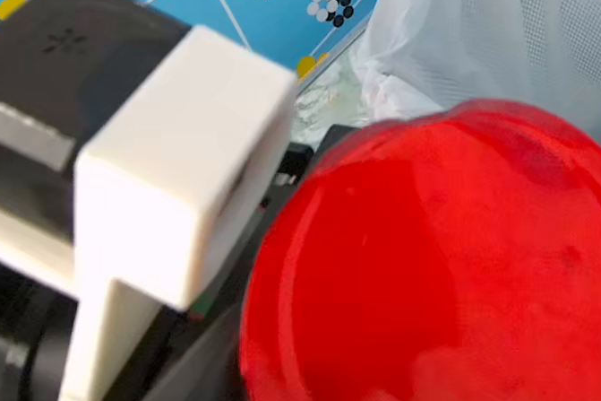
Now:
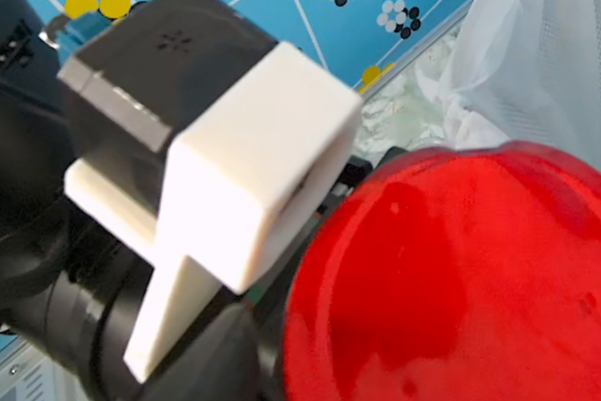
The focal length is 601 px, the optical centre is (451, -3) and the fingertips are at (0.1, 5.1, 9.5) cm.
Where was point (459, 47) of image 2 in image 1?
[377, 14]
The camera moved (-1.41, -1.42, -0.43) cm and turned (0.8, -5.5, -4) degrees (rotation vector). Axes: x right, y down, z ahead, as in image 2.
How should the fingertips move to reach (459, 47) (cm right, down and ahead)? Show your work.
Same point in image 1: (377, 14)
Lens distortion: small, but non-square pixels can throw off triangulation
Depth ≈ 34.5 cm
Right of the camera ≈ 0.4 cm
Down from the camera ≈ 2.6 cm
From the fingertips = (right, down, depth) - fingertips = (0.4, 2.6, 34.5) - (0.1, 5.1, 9.5) = (0.3, -2.5, 25.0) cm
Would closing now pinch that exact spot? no
